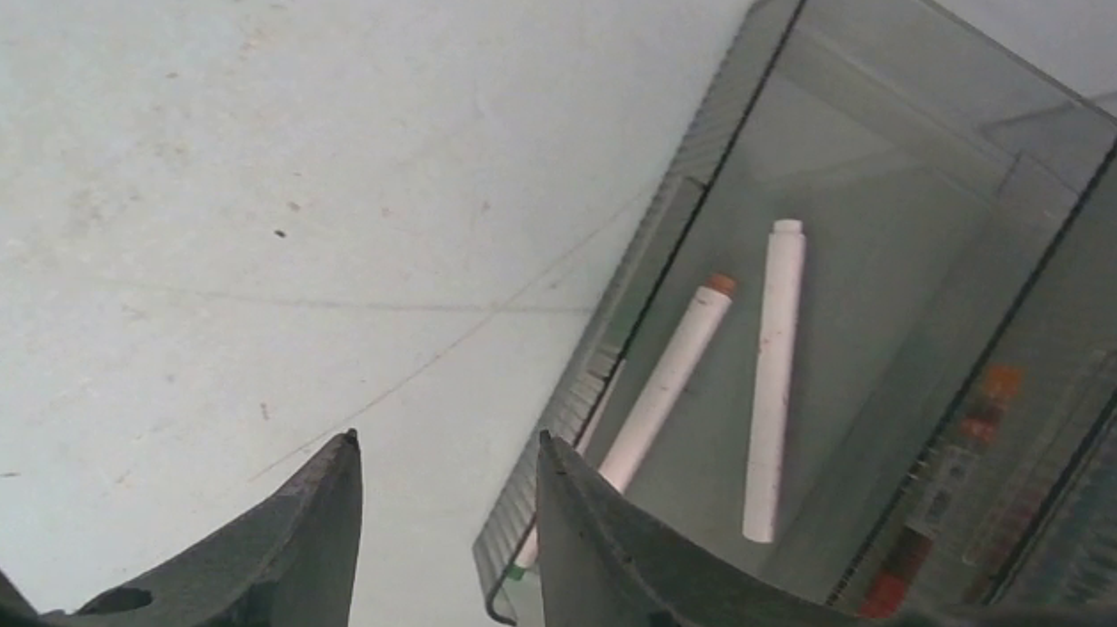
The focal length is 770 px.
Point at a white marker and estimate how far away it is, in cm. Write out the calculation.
Location: (785, 242)
Endpoints: (758, 540), (788, 220)
Apparent span = sqrt((788 - 758)^2 + (540 - 220)^2) = 321 px
Physical span: about 12.1 cm
Depth = focal length * physical span / apparent span = 770 * 12.1 / 321 = 29.0 cm
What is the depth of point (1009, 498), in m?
0.21
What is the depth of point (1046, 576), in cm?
19.0
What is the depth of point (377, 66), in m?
0.27
